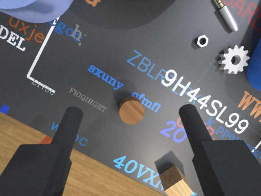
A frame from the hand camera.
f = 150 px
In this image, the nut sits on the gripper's right.
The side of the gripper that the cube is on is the right.
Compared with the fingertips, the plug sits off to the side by 0.117 m right.
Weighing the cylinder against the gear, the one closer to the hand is the cylinder.
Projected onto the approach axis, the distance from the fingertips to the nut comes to 0.110 m.
